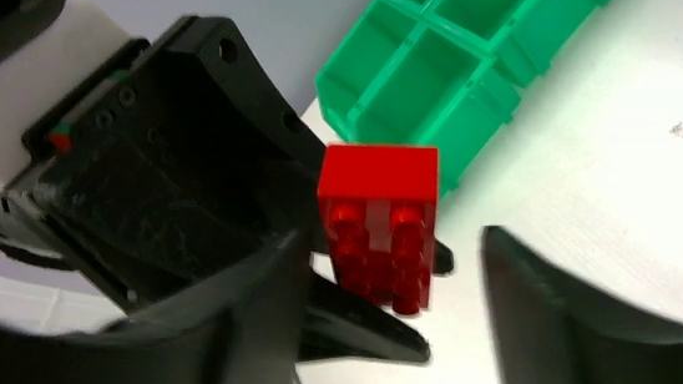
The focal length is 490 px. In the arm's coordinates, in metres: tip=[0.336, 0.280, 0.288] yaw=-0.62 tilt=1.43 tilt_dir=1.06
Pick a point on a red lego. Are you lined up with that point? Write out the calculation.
Red lego: at (378, 190)
Where the gripper would land if it went straight down: (394, 235)
Offset right in the picture: about 0.012 m, after correcting for the viewing angle (in raw pixels, the point is left of the landing spot)
Offset up in the picture: about 0.002 m
Picture right, in the arm's axes = (cos(yaw), sin(yaw)) = (cos(-0.62), sin(-0.62)) = (0.814, -0.581)
Picture up, in the arm's axes = (-sin(yaw), cos(yaw)) = (0.581, 0.814)
Move = offset right * picture right + offset up * picture up = 0.012 * (0.814, -0.581) + 0.002 * (0.581, 0.814) = (0.011, -0.005) m
Goal = tip + move = (0.336, 0.280) + (0.011, -0.005) = (0.347, 0.275) m
Length of the move = sqrt(0.011^2 + (-0.005)^2) = 0.012 m
Lined up (within 0.02 m)? 0.012 < 0.02, so yes
